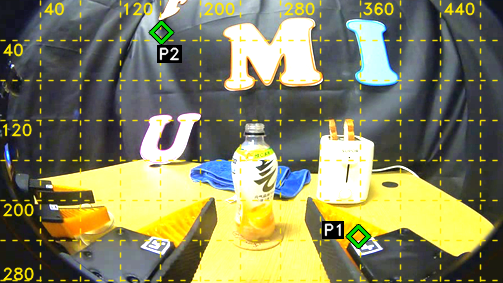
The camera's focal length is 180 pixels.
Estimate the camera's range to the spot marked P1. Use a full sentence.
The estimated depth of the spot marked P1 from the camera is 78 millimeters.
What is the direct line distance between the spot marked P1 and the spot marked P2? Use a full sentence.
Going straight from the spot marked P1 to the spot marked P2 covers 1166 millimeters.
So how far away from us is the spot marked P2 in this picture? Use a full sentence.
In camera coordinates, the spot marked P2 has a depth of 740 millimeters.
